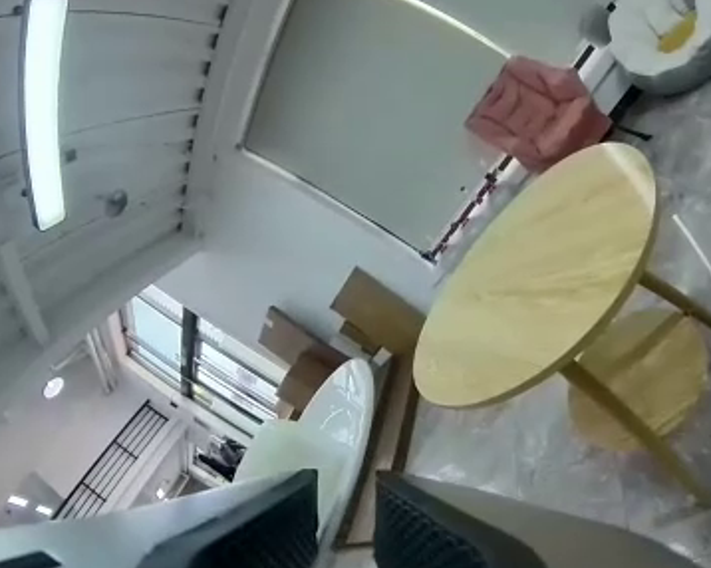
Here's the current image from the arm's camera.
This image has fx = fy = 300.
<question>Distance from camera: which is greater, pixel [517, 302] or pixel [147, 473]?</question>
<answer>pixel [147, 473]</answer>
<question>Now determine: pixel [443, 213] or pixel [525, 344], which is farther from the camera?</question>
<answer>pixel [443, 213]</answer>
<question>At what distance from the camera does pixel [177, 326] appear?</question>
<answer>4.79 meters</answer>
